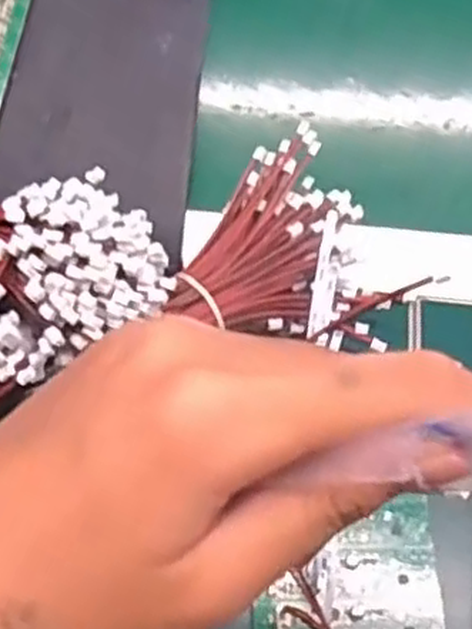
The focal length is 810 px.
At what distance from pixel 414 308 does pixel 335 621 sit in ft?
0.540

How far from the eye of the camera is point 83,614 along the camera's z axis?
14.5 cm

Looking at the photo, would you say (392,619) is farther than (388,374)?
Yes

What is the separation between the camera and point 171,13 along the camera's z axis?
0.511 meters

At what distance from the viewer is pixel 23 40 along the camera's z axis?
1.596 feet

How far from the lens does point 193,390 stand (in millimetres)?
141

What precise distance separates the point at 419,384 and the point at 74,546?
2.70 inches

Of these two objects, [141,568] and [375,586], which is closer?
[141,568]

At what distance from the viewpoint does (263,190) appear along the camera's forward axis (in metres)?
0.406

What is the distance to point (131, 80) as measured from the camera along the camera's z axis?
486 mm

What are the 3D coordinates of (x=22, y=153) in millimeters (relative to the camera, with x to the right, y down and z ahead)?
(-120, -90, 452)

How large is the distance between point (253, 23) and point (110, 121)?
536 mm

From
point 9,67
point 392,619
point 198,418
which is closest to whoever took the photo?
point 198,418

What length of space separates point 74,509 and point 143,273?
22.2cm

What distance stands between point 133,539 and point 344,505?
39 millimetres

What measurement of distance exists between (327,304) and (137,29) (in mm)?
244

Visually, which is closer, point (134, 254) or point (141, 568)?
point (141, 568)

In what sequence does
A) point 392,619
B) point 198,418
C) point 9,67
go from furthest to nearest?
point 9,67 > point 392,619 > point 198,418

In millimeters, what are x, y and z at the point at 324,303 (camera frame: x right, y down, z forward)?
(38, -5, 359)

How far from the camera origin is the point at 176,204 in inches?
17.09

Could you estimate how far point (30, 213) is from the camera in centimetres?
34.8

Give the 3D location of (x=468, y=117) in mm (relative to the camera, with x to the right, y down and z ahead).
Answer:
(260, -220, 944)

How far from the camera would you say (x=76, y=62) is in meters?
0.486
